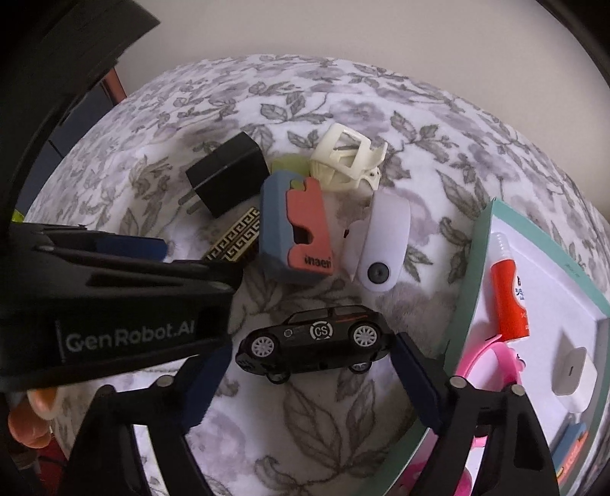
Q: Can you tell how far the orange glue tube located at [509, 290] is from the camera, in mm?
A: Around 103 mm.
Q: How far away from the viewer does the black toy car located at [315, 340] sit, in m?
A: I'd say 0.096 m.
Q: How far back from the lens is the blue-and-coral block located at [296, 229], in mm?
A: Looks like 122 mm.
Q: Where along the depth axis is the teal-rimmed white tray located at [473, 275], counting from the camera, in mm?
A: Looks like 112 mm.
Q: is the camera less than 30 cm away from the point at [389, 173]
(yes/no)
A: yes
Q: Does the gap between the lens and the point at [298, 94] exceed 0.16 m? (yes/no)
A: yes
